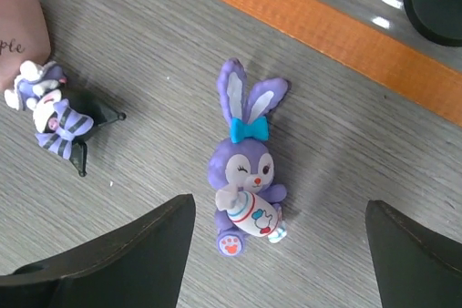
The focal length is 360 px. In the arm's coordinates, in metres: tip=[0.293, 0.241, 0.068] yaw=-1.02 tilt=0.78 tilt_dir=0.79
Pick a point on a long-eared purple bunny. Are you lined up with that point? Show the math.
Long-eared purple bunny: pixel (245, 171)
Where the gripper would land if lowered straight down: (300, 183)
Offset right in the image ≈ -0.022 m
Offset up in the image ≈ 0.010 m
Image right, in the arm's axes = (cos(yaw), sin(yaw)) = (cos(-1.02), sin(-1.02)) = (0.523, -0.852)
Image up, in the arm's axes = (-sin(yaw), cos(yaw)) = (0.852, 0.523)
Move = offset right × image right + offset up × image up = -0.022 × (0.523, -0.852) + 0.010 × (0.852, 0.523) = (-0.003, 0.024) m
Target = tip + move = (0.293, 0.241) + (-0.003, 0.024) = (0.290, 0.265) m
Length of the move = √((-0.003)² + 0.024²) = 0.024 m
Lined up (within 0.02 m)? 0.024 ≥ 0.02, so no
